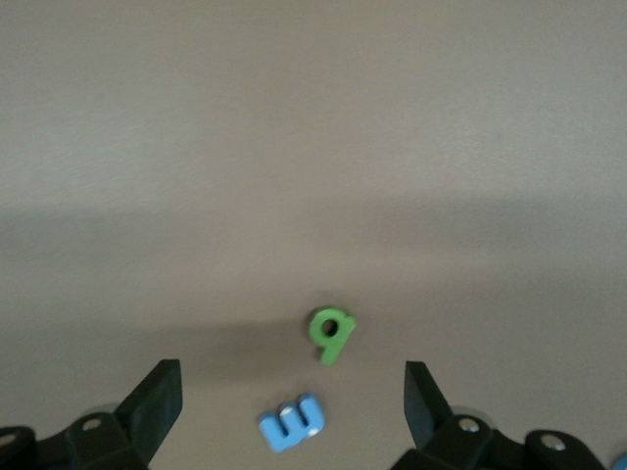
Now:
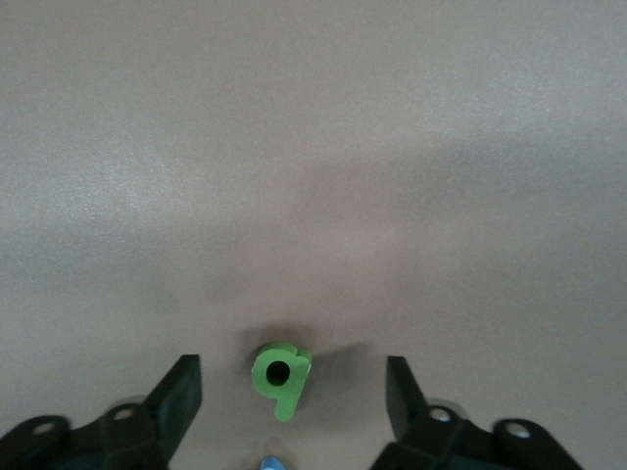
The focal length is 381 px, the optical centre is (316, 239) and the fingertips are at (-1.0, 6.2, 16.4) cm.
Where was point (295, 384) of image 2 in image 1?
[341, 338]
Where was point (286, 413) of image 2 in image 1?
[330, 359]
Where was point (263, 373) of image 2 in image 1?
[318, 326]
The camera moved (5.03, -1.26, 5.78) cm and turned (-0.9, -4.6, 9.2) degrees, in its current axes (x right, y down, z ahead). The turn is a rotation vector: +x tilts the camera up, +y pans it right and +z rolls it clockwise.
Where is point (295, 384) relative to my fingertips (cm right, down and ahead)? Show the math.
Same point in image 1: (341, 338)
Lens distortion: small
With the camera's turn undone = (341, 338) rotated by (0.9, 4.6, -9.2) degrees = (387, 325)
Disparity in x = 387 - 295 = 92 px
Pixels from centre = 387 - 316 = 71 px
Depth = (focal length * move right - pixels from centre * move ahead) / disparity = (381 * 5.03 - 71 * 5.78) / 92 = (1916.43 - 410.38) / 92 = 1506.05 / 92 = 16.4 cm
Right of the camera = (x - centre x) * depth / focal length = (295 - 316) * 16.4 / 381 = -0.9 cm
Down from the camera = (y - centre y) * depth / focal length = (384 - 239) * 16.4 / 381 = 6.2 cm
Offset = (right, down, depth) - fingertips = (-0.9, 6.2, 16.4) - (-1.0, 6.2, 16.4) = (0.1, 0.0, 0.0) cm
Between the fingers? yes
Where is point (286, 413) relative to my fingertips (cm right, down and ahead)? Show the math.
Same point in image 1: (330, 359)
Lens distortion: small
With the camera's turn undone = (330, 359) rotated by (0.9, 4.6, -9.2) degrees = (379, 347)
Disparity in x = 379 - 286 = 93 px
Pixels from centre = 379 - 316 = 63 px
Depth = (focal length * move right - pixels from centre * move ahead) / disparity = (381 * 5.03 - 63 * 5.78) / 93 = (1916.43 - 364.14) / 93 = 1552.29 / 93 = 16.7 cm
Right of the camera = (x - centre x) * depth / focal length = (286 - 316) * 16.7 / 381 = -1.3 cm
Down from the camera = (y - centre y) * depth / focal length = (413 - 239) * 16.7 / 381 = 7.6 cm
Offset = (right, down, depth) - fingertips = (-1.3, 7.6, 16.7) - (-1.0, 6.2, 16.4) = (-0.3, 1.4, 0.3) cm
Between the fingers? maybe
